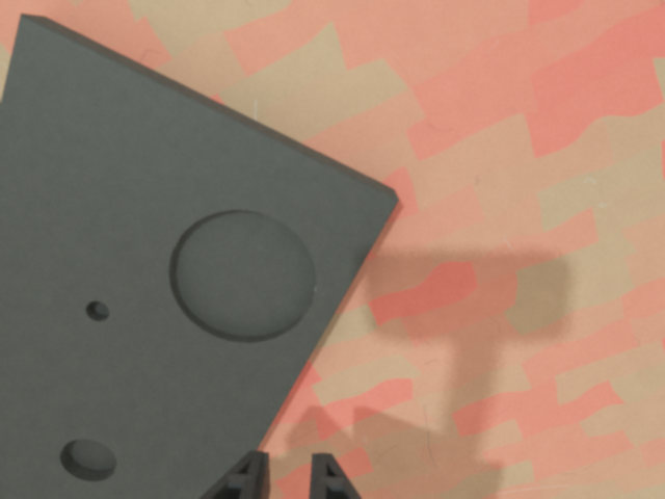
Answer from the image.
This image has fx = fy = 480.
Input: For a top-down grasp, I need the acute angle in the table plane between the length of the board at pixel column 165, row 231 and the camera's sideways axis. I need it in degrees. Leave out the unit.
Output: 64
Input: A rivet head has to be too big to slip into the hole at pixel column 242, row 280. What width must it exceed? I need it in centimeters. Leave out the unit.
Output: 4.2
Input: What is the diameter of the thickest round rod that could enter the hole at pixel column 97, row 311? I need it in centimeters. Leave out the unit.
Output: 0.7
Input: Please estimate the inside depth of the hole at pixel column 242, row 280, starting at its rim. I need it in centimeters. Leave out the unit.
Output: 0.4
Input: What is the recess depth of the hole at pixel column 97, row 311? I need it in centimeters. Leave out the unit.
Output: 0.4
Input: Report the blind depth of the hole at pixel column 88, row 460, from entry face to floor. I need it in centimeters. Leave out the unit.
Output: 0.5
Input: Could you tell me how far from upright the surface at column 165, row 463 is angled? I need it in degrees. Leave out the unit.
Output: 90
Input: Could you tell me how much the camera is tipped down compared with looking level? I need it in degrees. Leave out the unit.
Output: 68
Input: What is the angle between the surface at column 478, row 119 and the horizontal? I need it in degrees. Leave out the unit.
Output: 0
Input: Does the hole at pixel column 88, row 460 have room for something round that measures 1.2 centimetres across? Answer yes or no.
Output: yes
